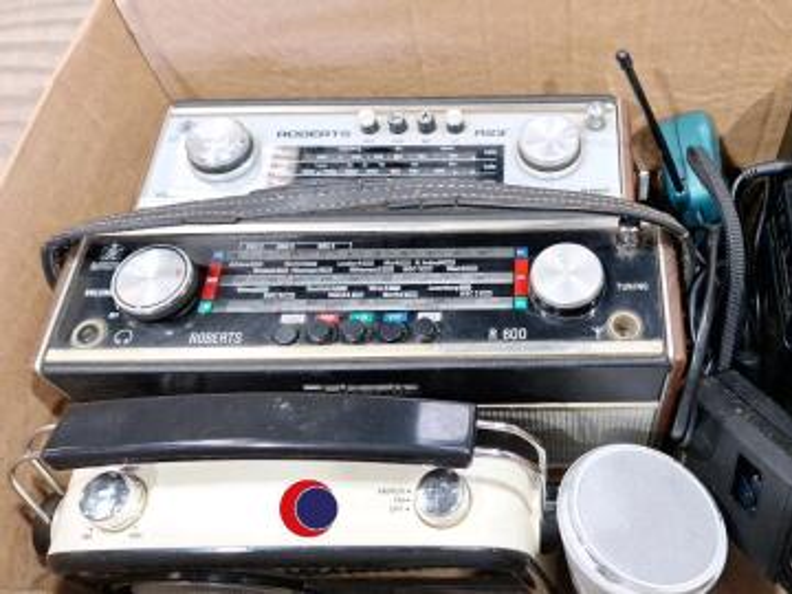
Size-wise, of the push button row near 357,331 and the vintage radio near 386,317, the bigger one is the vintage radio.
Side to side, the width of the radio tuning dial near 155,282 is about 4.1 centimeters.
In this image, the depth of the vintage radio near 386,317 is roughly 65.5 centimeters.
The vector from the radio tuning dial near 155,282 to the push button row near 357,331 has a length of 10.2 centimeters.
The overall length of the black rubber grip near 262,432 works out to 18.5 centimeters.
As the crow flies, the vintage radio near 386,317 to the black rubber grip near 262,432 is 8.7 centimeters.
